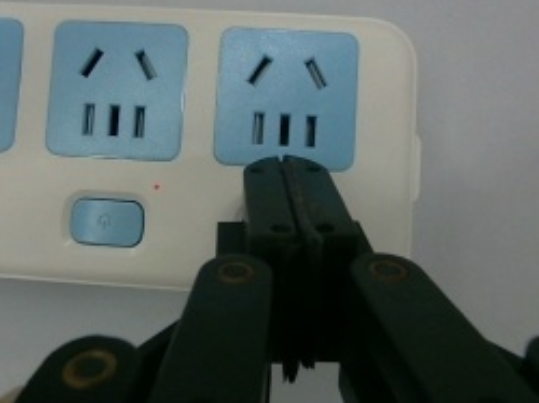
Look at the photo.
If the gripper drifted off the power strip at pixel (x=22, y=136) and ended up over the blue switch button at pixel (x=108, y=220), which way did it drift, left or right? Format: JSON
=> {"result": "right"}
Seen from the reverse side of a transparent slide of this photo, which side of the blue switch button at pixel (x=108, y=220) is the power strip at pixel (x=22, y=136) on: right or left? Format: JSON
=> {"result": "right"}
